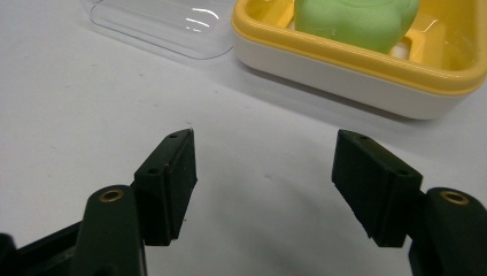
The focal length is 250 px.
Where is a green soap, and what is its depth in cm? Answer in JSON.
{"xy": [368, 24], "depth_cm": 11.8}
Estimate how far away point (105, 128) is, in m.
0.144
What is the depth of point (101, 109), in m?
0.151
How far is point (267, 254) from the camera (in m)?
0.106
